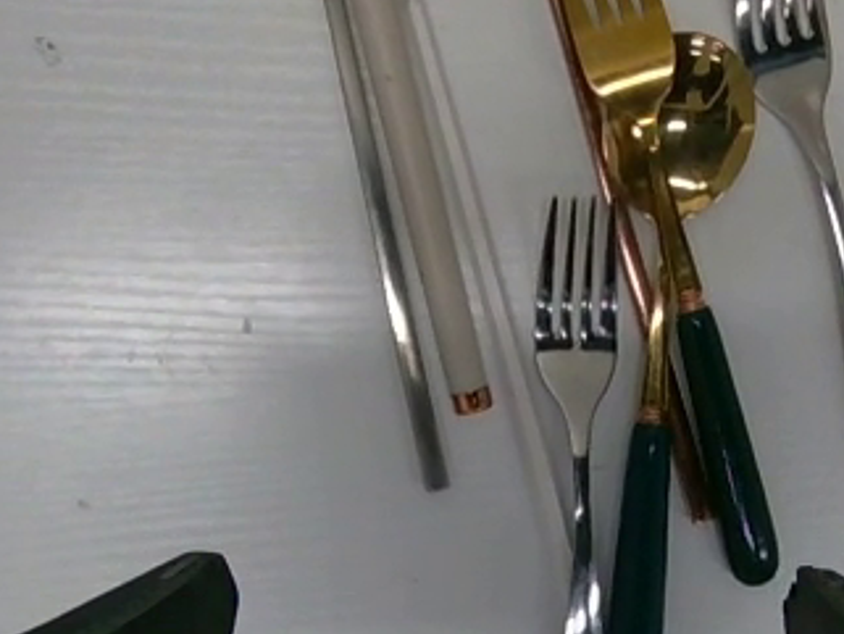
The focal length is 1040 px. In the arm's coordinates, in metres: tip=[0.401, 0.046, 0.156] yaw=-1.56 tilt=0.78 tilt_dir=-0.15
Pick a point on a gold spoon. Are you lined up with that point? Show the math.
Gold spoon: at (682, 119)
Spot straight below the gripper: (447, 474)
Gap right in the picture ≈ 0.058 m
Gap up in the picture ≈ 0.092 m
Picture right, in the arm's axes = (cos(yaw), sin(yaw)) = (cos(-1.56), sin(-1.56)) = (0.011, -1.000)
Picture up, in the arm's axes = (-sin(yaw), cos(yaw)) = (1.000, 0.011)
Move = gap right * picture right + gap up * picture up = 0.058 * (0.011, -1.000) + 0.092 * (1.000, 0.011) = (0.093, -0.057) m
New position = tip + move = (0.401, 0.046) + (0.093, -0.057) = (0.494, -0.011) m
Length of the move = sqrt(0.093^2 + (-0.057)^2) = 0.109 m
Lined up (within 0.02 m)? 0.109 >= 0.02, so no
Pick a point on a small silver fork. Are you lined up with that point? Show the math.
Small silver fork: at (577, 332)
Spot straight below the gripper: (447, 474)
Gap right in the picture ≈ 0.035 m
Gap up in the picture ≈ 0.039 m
Picture right, in the arm's axes = (cos(yaw), sin(yaw)) = (cos(-1.56), sin(-1.56)) = (0.011, -1.000)
Picture up, in the arm's axes = (-sin(yaw), cos(yaw)) = (1.000, 0.011)
Move = gap right * picture right + gap up * picture up = 0.035 * (0.011, -1.000) + 0.039 * (1.000, 0.011) = (0.039, -0.035) m
New position = tip + move = (0.401, 0.046) + (0.039, -0.035) = (0.440, 0.011) m
Length of the move = sqrt(0.039^2 + (-0.035)^2) = 0.052 m
Lined up (within 0.02 m)? 0.052 >= 0.02, so no
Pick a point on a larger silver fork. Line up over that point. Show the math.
Larger silver fork: at (811, 119)
Spot straight below the gripper: (447, 474)
Gap right in the picture ≈ 0.100 m
Gap up in the picture ≈ 0.098 m
Picture right, in the arm's axes = (cos(yaw), sin(yaw)) = (cos(-1.56), sin(-1.56)) = (0.011, -1.000)
Picture up, in the arm's axes = (-sin(yaw), cos(yaw)) = (1.000, 0.011)
Move = gap right * picture right + gap up * picture up = 0.100 * (0.011, -1.000) + 0.098 * (1.000, 0.011) = (0.099, -0.099) m
New position = tip + move = (0.401, 0.046) + (0.099, -0.099) = (0.500, -0.053) m
Length of the move = sqrt(0.099^2 + (-0.099)^2) = 0.140 m
Already lined up (within 0.02 m)? 0.140 >= 0.02, so no
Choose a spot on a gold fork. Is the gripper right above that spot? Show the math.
Gold fork: at (608, 27)
Spot straight below the gripper: (447, 474)
Gap right in the picture ≈ 0.040 m
Gap up in the picture ≈ 0.116 m
Picture right, in the arm's axes = (cos(yaw), sin(yaw)) = (cos(-1.56), sin(-1.56)) = (0.011, -1.000)
Picture up, in the arm's axes = (-sin(yaw), cos(yaw)) = (1.000, 0.011)
Move = gap right * picture right + gap up * picture up = 0.040 * (0.011, -1.000) + 0.116 * (1.000, 0.011) = (0.116, -0.039) m
New position = tip + move = (0.401, 0.046) + (0.116, -0.039) = (0.517, 0.007) m
Length of the move = sqrt(0.116^2 + (-0.039)^2) = 0.122 m
Lined up (within 0.02 m)? 0.122 >= 0.02, so no
